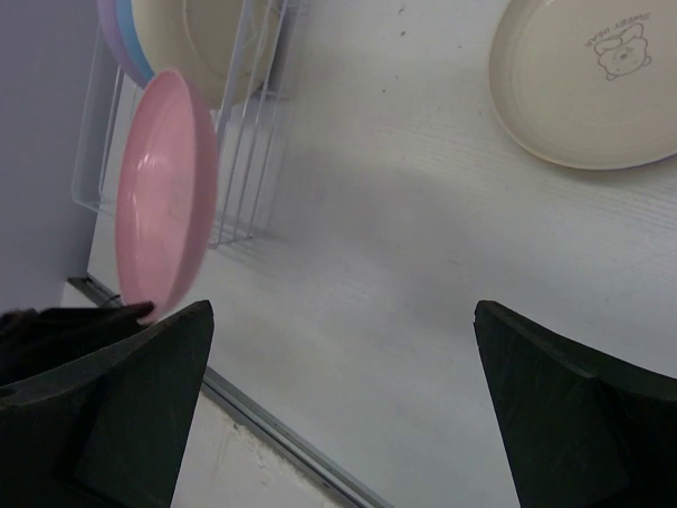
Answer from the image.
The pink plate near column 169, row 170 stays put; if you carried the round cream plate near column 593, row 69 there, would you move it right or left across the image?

left

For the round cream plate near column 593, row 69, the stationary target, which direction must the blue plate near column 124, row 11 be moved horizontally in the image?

right

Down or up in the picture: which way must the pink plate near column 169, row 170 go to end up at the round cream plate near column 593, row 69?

up

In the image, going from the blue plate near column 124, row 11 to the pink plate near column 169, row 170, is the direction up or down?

down

